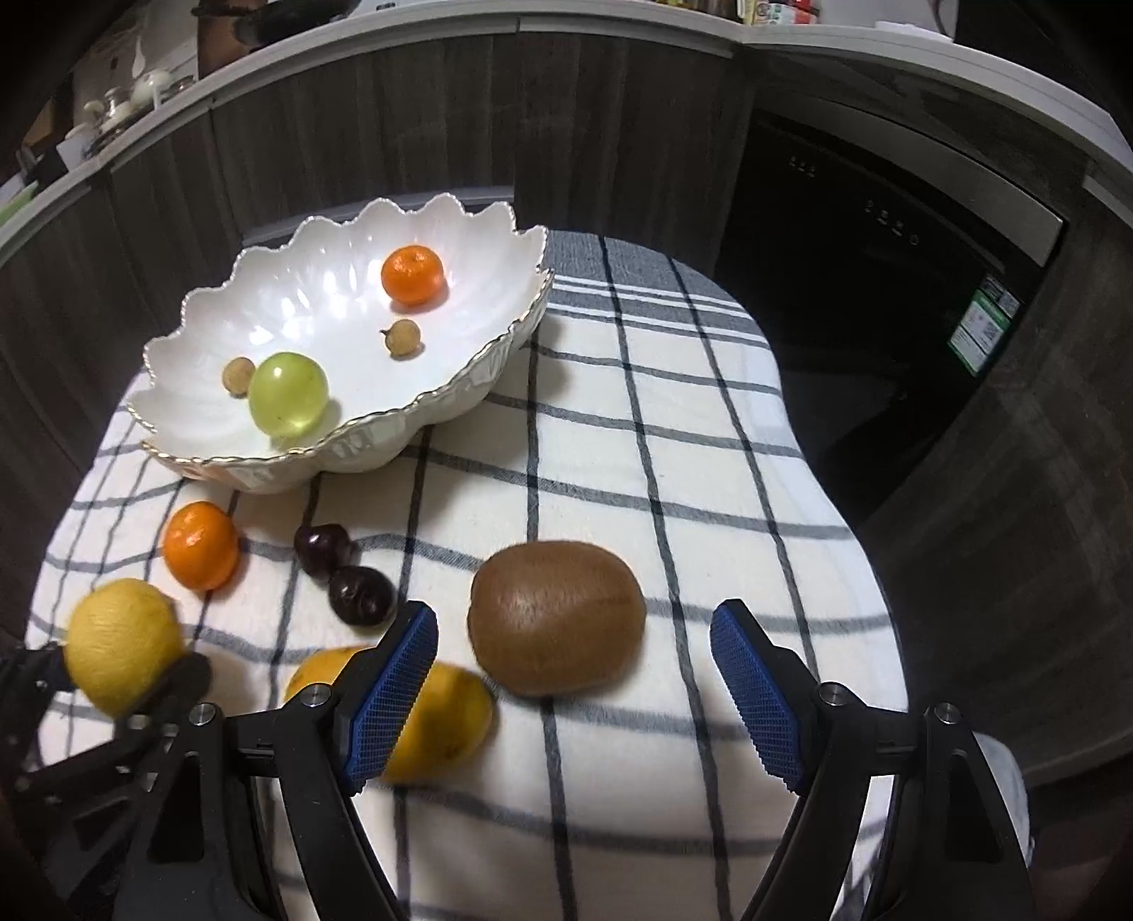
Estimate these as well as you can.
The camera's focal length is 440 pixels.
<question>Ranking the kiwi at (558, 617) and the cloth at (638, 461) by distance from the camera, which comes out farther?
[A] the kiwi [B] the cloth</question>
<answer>[B] the cloth</answer>
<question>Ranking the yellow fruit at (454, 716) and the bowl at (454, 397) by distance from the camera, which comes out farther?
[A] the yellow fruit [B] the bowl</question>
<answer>[B] the bowl</answer>
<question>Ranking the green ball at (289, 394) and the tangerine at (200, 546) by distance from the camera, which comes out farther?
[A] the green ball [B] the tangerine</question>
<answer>[A] the green ball</answer>
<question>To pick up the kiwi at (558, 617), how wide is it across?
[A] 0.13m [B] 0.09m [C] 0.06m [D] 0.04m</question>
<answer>[C] 0.06m</answer>
